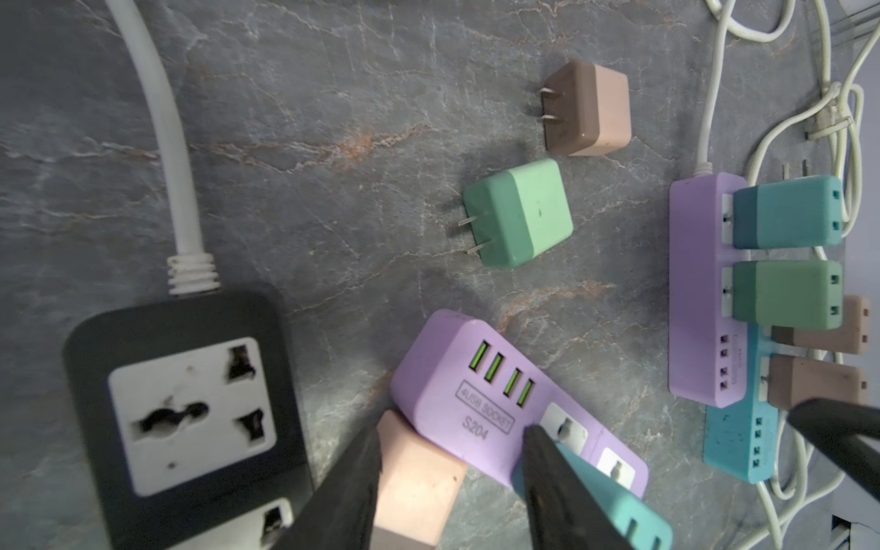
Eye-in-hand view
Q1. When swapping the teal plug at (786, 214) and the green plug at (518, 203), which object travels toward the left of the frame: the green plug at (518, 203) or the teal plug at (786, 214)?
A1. the teal plug

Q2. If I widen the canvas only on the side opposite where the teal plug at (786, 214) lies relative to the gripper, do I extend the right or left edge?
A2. left

